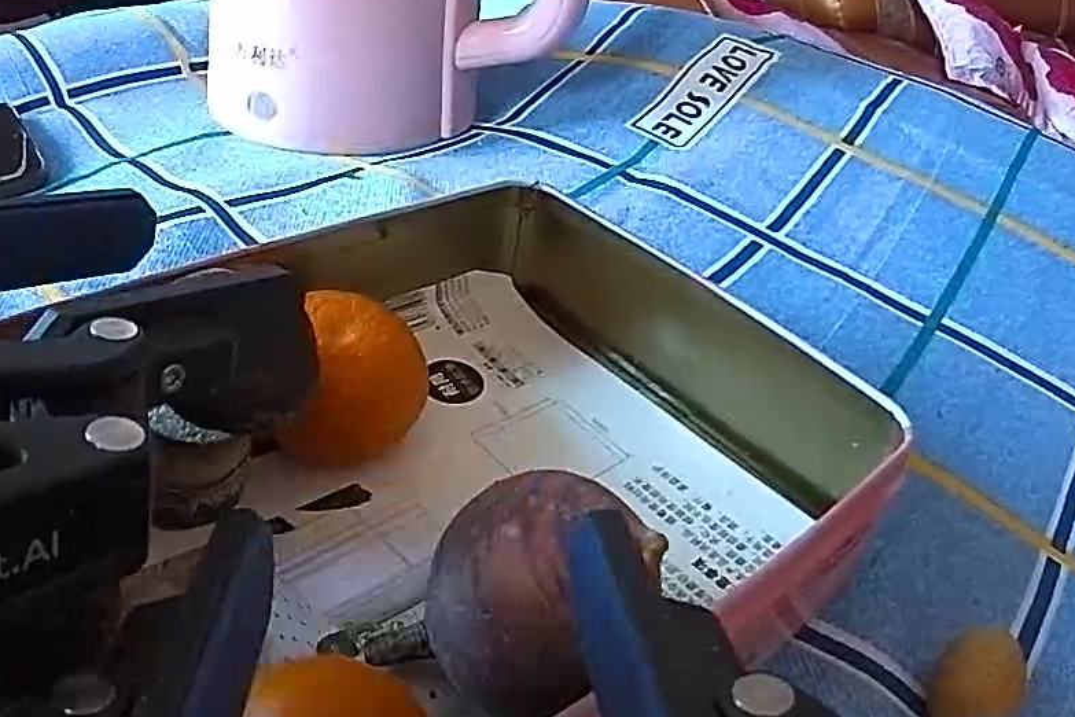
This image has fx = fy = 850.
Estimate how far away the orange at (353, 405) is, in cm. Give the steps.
Real size: about 4.2 cm
Edges: (341, 466), (376, 300)
Size in the image = sqrt((376 - 341)^2 + (466 - 300)^2) = 170 px
Depth = focal length * real size / size in the image = 850 * 4.2 / 170 = 21.0 cm
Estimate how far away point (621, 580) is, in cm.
9.7
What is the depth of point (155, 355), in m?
0.121
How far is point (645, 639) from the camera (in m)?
0.086
